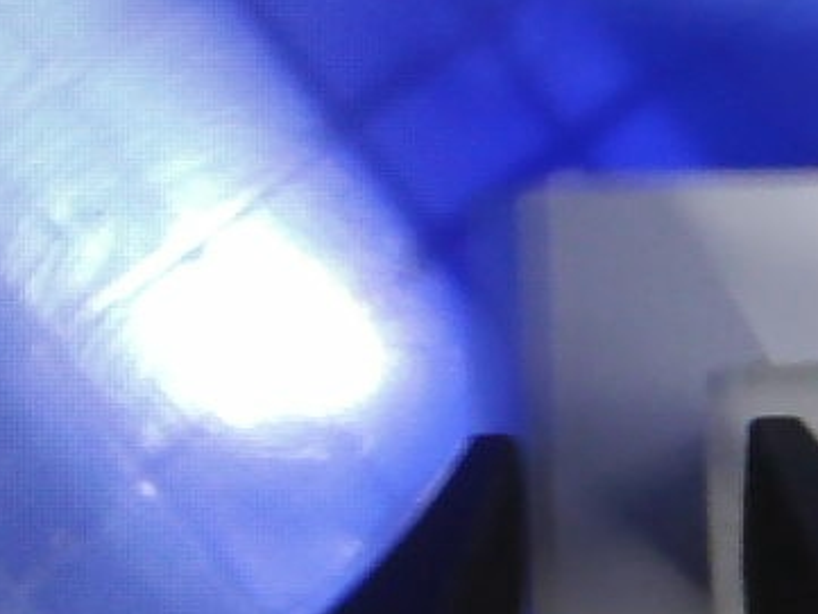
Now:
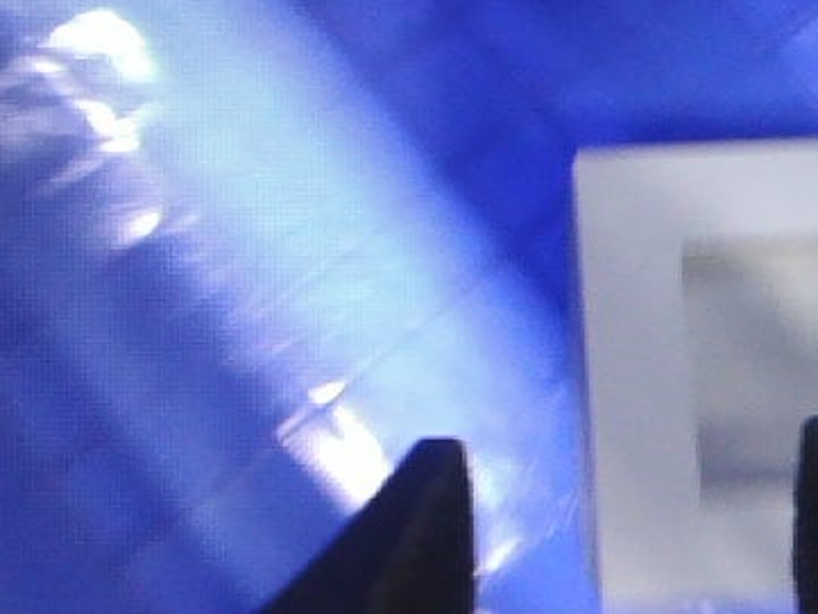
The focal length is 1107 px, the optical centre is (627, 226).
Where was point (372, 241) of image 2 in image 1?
[226, 229]
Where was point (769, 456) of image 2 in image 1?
out of view
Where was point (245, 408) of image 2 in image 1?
[31, 483]
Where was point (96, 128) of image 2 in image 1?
out of view
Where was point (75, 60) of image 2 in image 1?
out of view
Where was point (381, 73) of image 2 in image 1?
out of view
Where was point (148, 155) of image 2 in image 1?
out of view
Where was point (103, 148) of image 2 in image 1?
out of view
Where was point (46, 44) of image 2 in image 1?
out of view
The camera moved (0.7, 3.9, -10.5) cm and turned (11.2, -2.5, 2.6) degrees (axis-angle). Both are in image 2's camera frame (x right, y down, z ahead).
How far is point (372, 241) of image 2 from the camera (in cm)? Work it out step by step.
Match in image 1: (226, 229)
Lens distortion: small
Corrected for the turn = (226, 229) rotated by (-11.2, 2.5, -2.6) degrees = (278, 464)
Parallax in y = 464 - 241 = 223 px
Pixels from centre = 464 - 226 = 238 px
Depth = (focal length · move down - pixels from centre · move ahead) / parallax = (1107 · 3.9 - 238 · (-10.5)) / 223 = (4317.3 - (-2499)) / 223 = 6816.3 / 223 = 30.6 cm
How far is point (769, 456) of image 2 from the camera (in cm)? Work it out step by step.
Match in image 1: out of view, so can't triangulate
Depth by eye ≈ 22.7 cm
